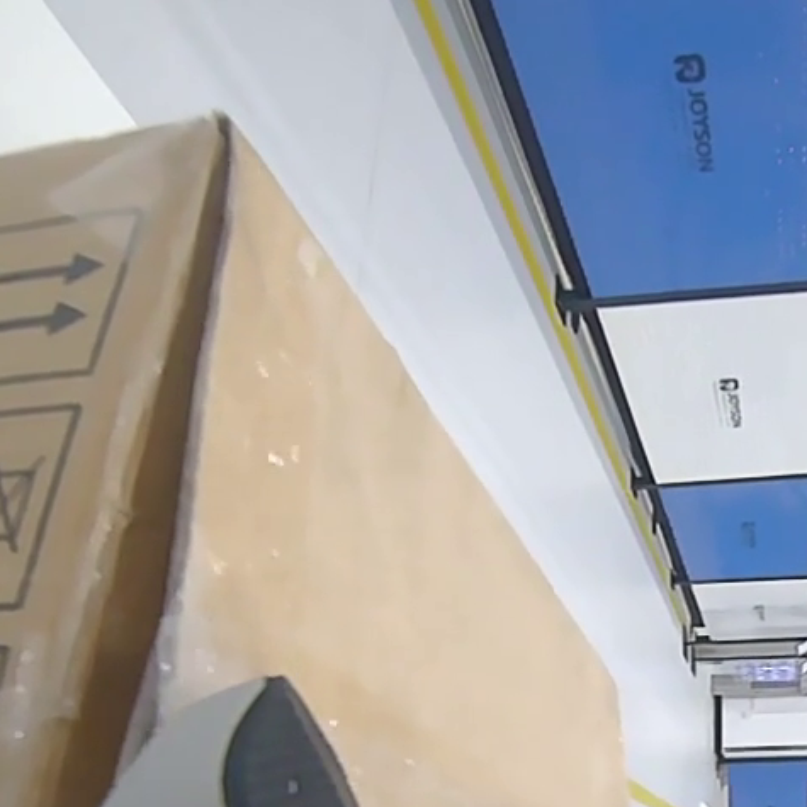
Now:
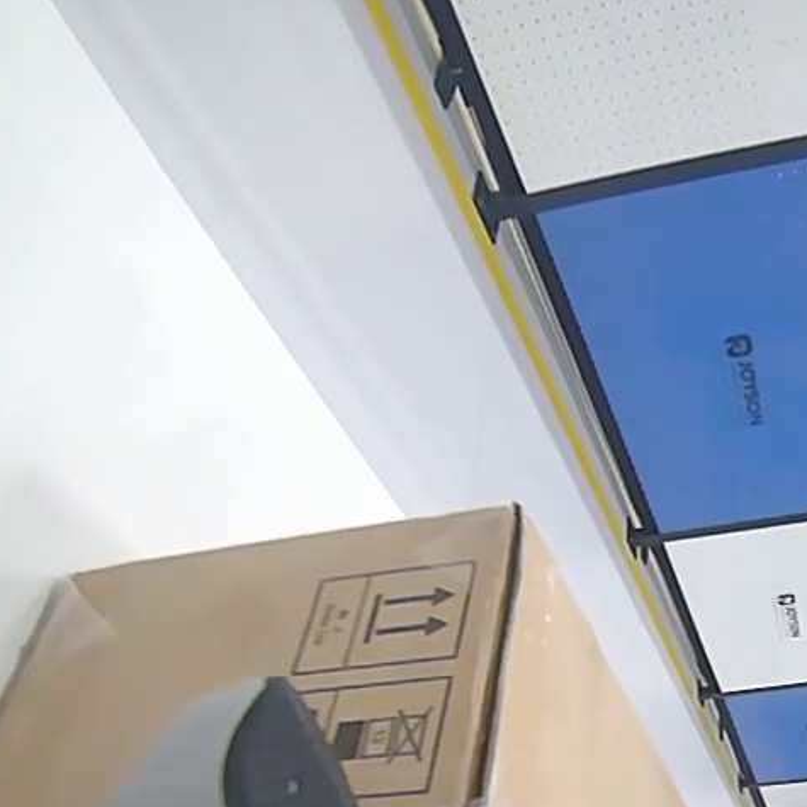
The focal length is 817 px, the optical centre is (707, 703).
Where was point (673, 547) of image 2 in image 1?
[608, 316]
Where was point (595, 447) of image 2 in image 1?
[521, 187]
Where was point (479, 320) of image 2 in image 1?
[377, 5]
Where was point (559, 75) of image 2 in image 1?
out of view
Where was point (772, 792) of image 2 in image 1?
[704, 590]
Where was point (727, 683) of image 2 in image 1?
[662, 474]
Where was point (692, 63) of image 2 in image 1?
out of view
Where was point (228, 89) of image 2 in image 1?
out of view
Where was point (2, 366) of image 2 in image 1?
out of view
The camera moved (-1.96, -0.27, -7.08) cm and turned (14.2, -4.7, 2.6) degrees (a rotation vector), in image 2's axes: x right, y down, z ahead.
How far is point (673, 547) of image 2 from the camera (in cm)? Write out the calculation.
Match in image 1: (608, 316)
Lens distortion: small
Without the rotation = (608, 316) rotated by (-14.2, 4.7, -2.6) degrees = (669, 547)
Disparity in x = 669 - 673 = -4 px, too small to triangulate
Depth by eye: about 341.6 cm
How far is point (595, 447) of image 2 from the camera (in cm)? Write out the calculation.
Match in image 1: (521, 187)
Lens distortion: too large to triangulate
Depth by eye: about 294.6 cm
